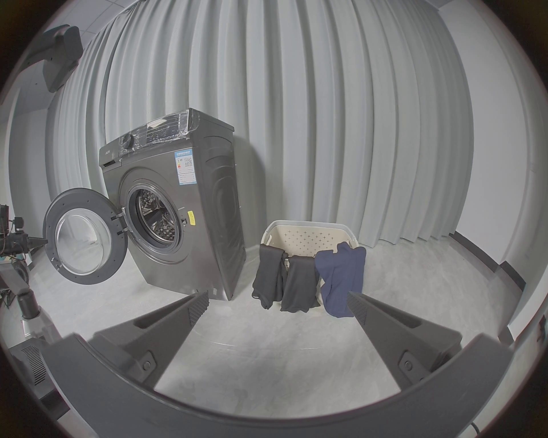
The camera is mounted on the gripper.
In three-dimensional space, how far apart are the blue cloth at (341, 269) and the dark cloth at (299, 292)?
18.1 cm
Measure the width of the dark cloth at (299, 292) from the image.
11.4 cm
